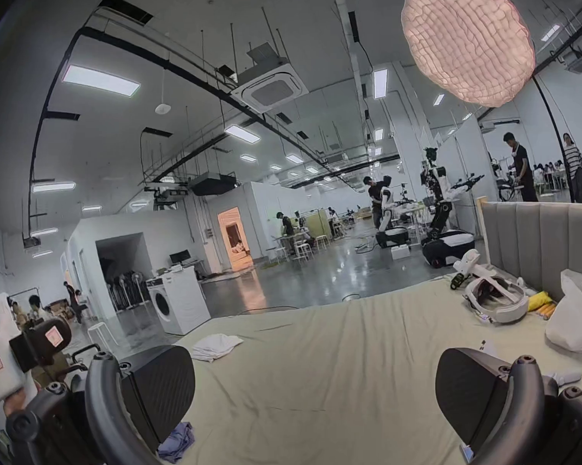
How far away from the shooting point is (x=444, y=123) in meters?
6.446

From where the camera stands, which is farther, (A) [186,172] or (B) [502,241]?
(A) [186,172]

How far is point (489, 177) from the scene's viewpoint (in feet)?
6.072

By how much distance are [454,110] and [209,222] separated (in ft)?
35.199

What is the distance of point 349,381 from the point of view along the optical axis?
0.532 m

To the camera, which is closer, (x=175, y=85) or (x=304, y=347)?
(x=304, y=347)

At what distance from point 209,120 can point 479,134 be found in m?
7.112

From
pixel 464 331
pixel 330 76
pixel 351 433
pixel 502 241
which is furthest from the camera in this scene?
pixel 330 76

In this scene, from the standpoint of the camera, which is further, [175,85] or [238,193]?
[238,193]

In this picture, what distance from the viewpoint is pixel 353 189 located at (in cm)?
730.5

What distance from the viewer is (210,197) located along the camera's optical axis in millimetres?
8044

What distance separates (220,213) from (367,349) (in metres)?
7.940

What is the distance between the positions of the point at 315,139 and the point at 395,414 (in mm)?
9049

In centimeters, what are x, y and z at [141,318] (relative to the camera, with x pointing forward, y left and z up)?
(406.5, 353.5, -190.9)

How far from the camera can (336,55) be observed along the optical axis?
4510mm

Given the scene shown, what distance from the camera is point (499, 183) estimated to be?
91.89 inches

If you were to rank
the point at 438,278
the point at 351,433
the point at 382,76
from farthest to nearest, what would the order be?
the point at 382,76 → the point at 438,278 → the point at 351,433

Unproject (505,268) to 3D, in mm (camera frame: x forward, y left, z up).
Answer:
(683, -1022, -163)

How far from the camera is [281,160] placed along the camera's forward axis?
792.7cm

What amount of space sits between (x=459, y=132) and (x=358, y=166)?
5003 millimetres

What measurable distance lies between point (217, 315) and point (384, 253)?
3280mm

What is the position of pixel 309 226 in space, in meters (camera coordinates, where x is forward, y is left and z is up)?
(7.247, -0.597, 0.207)

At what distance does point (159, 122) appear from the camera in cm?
539.2
